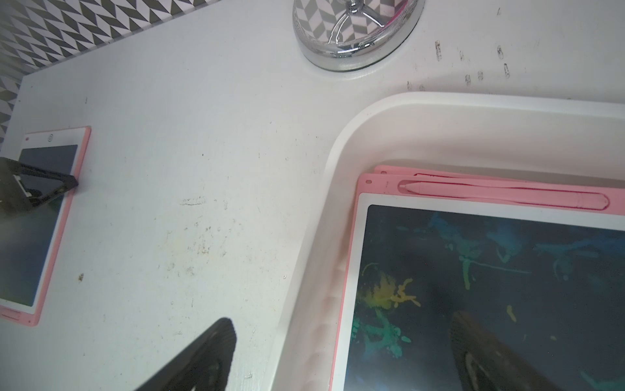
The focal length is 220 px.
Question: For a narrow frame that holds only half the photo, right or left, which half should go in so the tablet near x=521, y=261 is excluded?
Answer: left

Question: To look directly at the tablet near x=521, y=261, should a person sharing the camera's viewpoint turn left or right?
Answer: right

